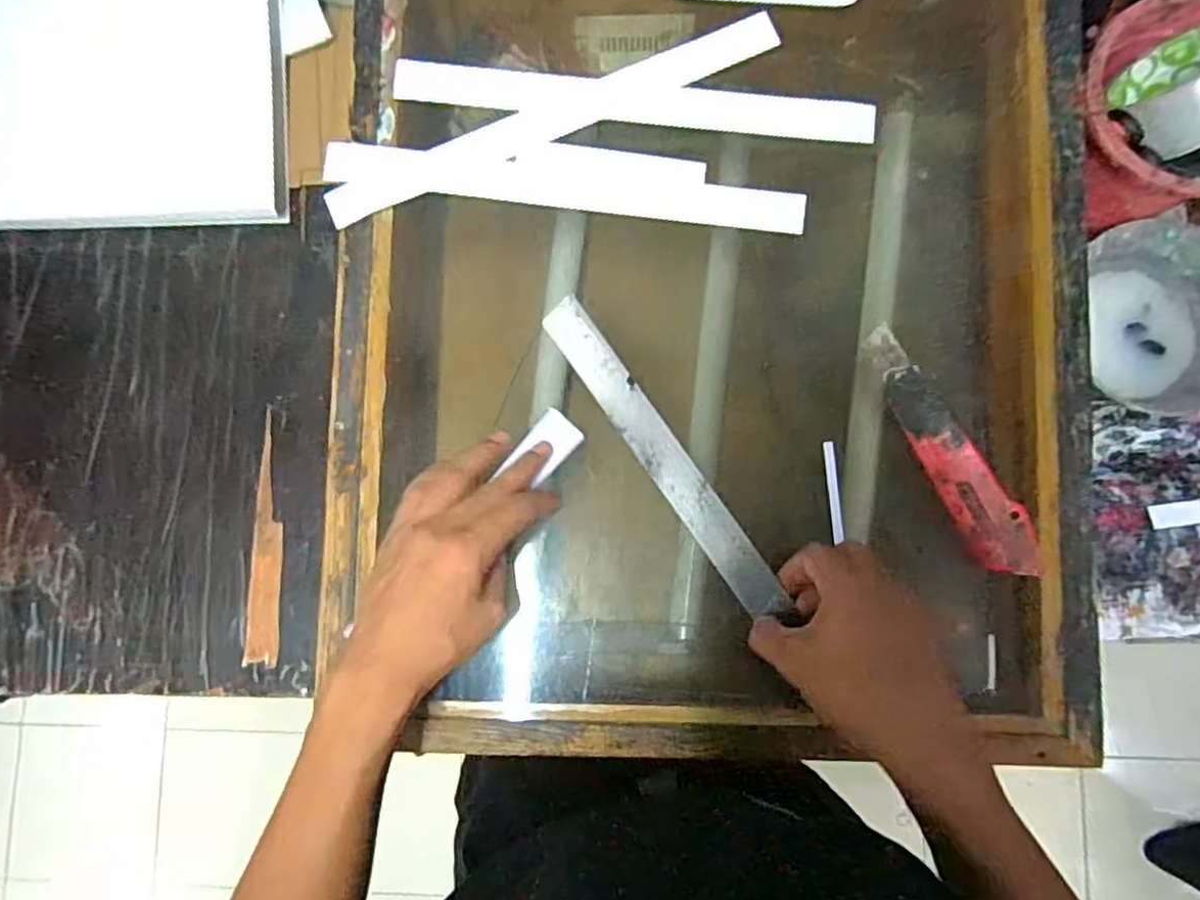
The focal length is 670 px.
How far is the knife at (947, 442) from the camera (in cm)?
42.7
